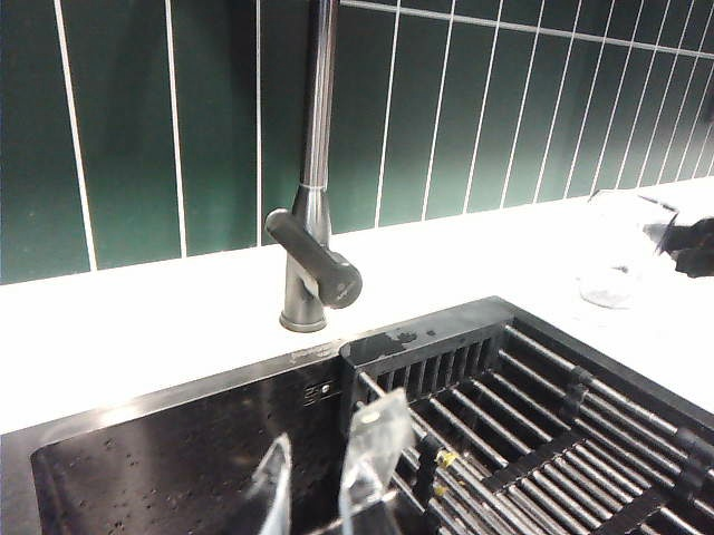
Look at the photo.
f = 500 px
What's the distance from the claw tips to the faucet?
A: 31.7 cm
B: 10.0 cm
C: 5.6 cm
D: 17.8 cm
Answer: A
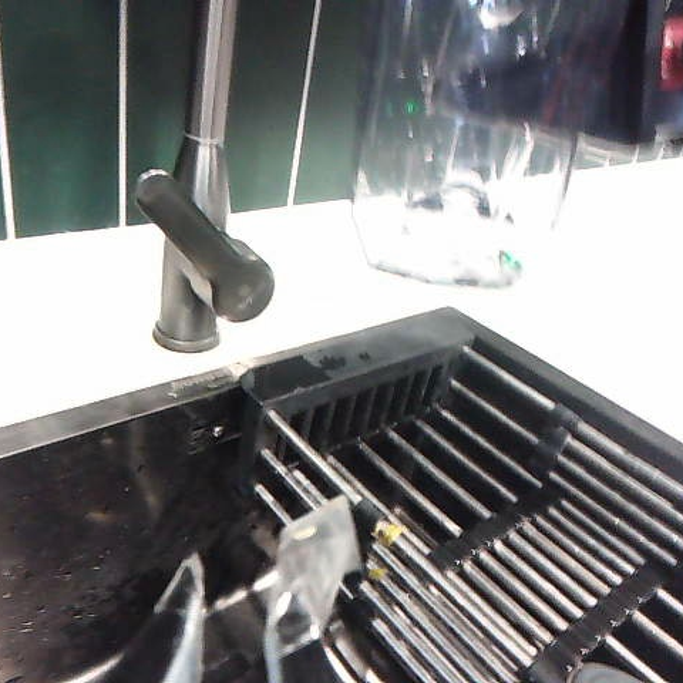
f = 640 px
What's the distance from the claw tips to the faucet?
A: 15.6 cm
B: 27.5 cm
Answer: B
